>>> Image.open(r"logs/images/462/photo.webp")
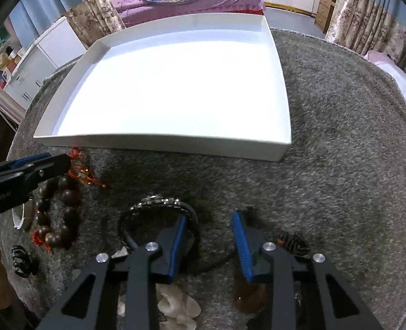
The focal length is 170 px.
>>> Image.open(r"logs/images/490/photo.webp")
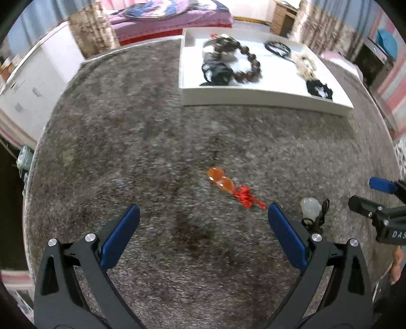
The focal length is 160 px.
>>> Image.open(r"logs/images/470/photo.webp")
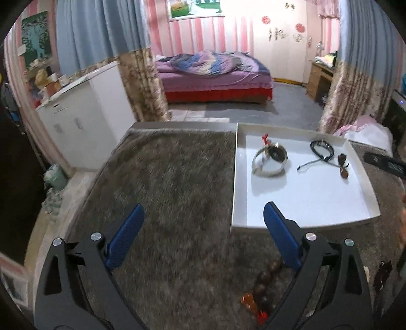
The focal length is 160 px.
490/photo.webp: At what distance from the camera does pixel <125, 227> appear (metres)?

That's 0.084 meters.

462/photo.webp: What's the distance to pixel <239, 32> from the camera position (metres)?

Around 0.212 meters.

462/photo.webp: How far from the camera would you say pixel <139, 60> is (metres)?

It's roughly 0.217 meters from the lens.

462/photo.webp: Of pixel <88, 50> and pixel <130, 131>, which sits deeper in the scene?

I'd go with pixel <88, 50>.

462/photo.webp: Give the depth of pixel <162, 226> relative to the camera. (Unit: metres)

It's about 0.130 meters away.

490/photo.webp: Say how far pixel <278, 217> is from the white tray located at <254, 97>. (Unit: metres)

The distance is about 0.164 meters.

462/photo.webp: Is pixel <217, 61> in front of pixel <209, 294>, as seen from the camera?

Nope

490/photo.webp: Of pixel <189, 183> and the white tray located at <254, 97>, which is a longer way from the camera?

It would be the white tray located at <254, 97>.

